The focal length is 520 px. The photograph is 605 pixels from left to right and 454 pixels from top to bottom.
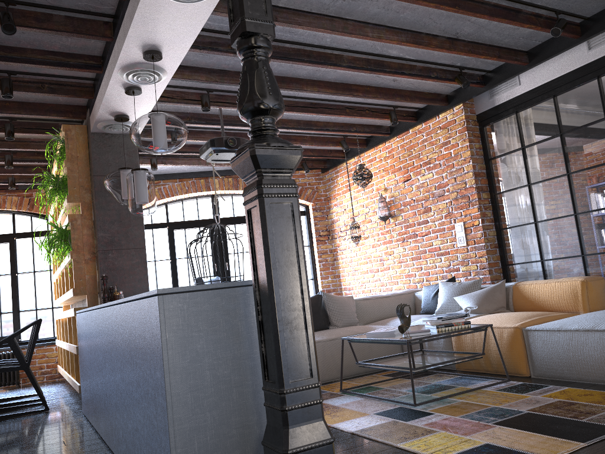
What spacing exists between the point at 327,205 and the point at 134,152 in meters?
3.77

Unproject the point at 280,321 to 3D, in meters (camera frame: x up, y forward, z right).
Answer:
(-0.29, 1.69, -0.07)

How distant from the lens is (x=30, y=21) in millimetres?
3295

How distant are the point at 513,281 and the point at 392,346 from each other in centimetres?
156

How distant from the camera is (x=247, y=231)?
183 cm

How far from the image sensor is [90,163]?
4781 mm

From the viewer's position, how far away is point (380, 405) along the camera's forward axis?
3.32m

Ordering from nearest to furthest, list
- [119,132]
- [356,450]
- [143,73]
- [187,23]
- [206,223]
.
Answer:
[356,450]
[187,23]
[143,73]
[119,132]
[206,223]

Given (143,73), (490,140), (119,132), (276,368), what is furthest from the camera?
(490,140)

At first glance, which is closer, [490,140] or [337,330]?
[337,330]

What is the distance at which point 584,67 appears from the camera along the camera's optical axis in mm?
4578

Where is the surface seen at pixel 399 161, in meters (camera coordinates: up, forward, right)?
(0.86, 6.53, 1.21)

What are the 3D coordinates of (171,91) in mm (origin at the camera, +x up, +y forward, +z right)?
(1256, 4756, -1193)

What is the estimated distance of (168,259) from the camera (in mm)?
7793

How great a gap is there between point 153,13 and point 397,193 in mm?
4247

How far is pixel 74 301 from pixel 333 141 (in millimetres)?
3635

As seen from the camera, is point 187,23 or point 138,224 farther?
point 138,224

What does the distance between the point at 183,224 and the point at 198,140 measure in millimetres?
2268

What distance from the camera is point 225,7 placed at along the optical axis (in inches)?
133

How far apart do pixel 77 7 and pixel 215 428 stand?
9.25 ft

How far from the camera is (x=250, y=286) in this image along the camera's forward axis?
2.01m

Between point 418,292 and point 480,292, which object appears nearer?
point 480,292

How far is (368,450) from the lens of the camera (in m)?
2.48
